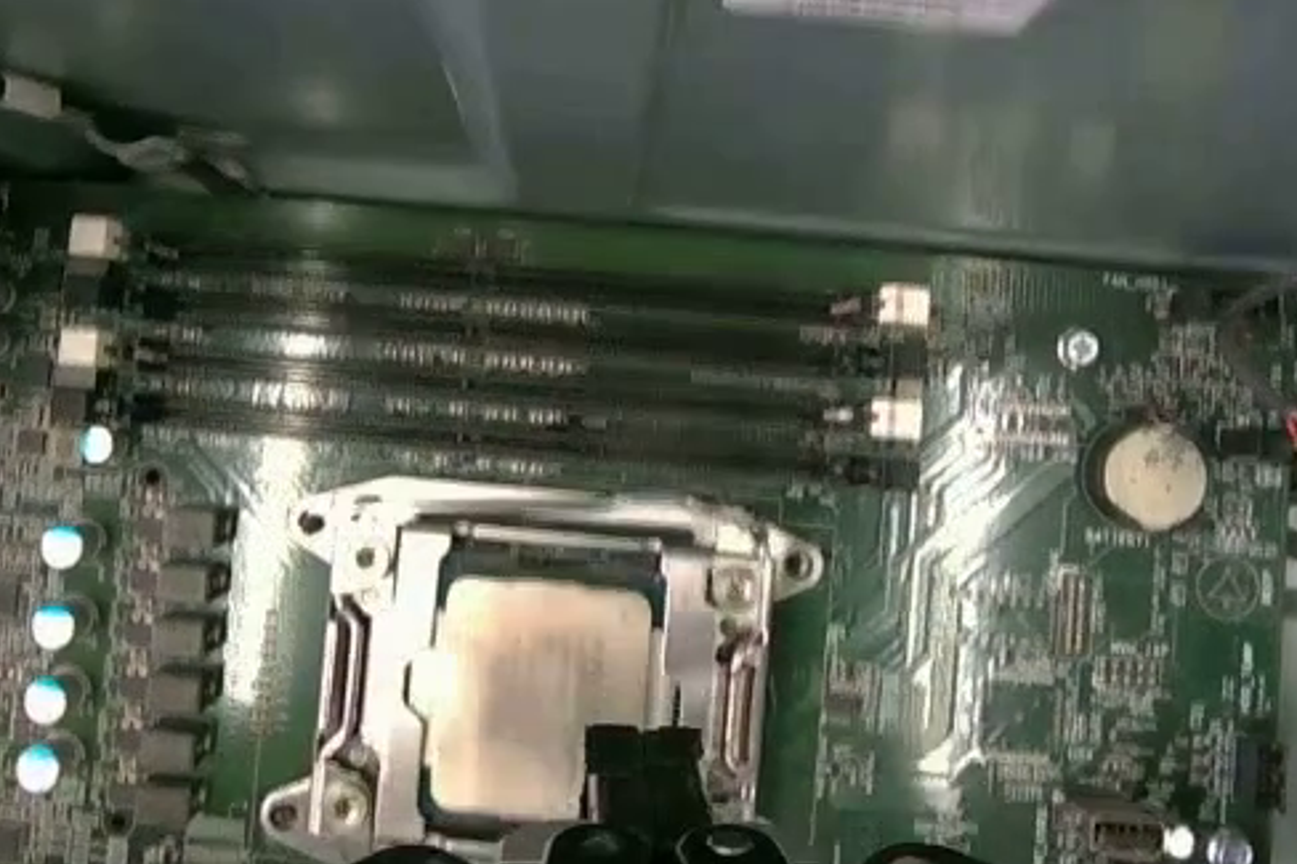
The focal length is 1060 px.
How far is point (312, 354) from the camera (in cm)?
20.3
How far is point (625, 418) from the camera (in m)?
0.203
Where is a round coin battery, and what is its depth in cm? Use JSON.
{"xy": [1149, 477], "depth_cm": 19.9}
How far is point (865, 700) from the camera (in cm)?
20.2
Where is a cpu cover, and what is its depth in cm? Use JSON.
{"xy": [535, 535], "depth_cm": 20.0}
